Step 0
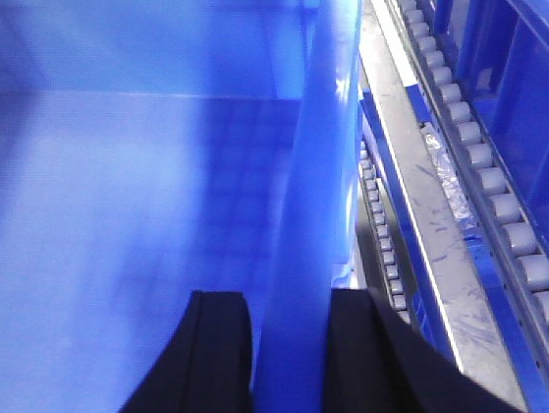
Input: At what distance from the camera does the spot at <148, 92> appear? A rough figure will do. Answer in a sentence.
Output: From the look of it, the spot at <148, 92> is 0.38 metres from the camera.
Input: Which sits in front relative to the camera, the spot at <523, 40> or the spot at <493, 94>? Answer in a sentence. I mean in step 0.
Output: Comparing the spot at <523, 40> and the spot at <493, 94>, the smaller distance from the camera belongs to the spot at <523, 40>.
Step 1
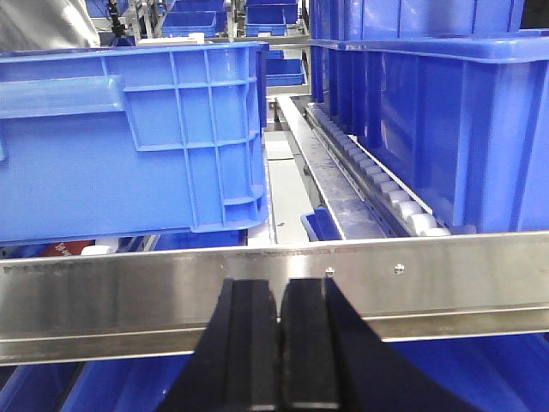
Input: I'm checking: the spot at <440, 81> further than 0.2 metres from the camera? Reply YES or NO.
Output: YES
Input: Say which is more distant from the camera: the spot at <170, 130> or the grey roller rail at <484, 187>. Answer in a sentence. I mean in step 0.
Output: Between the spot at <170, 130> and the grey roller rail at <484, 187>, the greater distance from the camera belongs to the grey roller rail at <484, 187>.
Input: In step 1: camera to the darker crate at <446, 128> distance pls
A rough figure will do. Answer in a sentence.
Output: The darker crate at <446, 128> sits 0.38 metres from the camera.
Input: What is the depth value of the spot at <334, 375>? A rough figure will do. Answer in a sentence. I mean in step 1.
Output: From the look of it, the spot at <334, 375> is 0.08 metres from the camera.
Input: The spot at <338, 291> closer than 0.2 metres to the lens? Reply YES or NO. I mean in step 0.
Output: YES
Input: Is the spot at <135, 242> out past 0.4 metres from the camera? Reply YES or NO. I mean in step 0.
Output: NO
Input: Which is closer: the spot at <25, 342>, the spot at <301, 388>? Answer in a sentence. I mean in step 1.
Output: From the camera's viewpoint, the closer of the spot at <25, 342> and the spot at <301, 388> is the spot at <301, 388>.
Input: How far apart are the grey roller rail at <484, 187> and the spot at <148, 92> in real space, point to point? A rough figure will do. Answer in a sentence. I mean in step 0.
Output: The grey roller rail at <484, 187> and the spot at <148, 92> sit about 0.33 metres from each other.
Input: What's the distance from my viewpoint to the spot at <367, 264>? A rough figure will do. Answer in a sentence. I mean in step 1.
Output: The photo places the spot at <367, 264> at a depth of 0.34 metres.
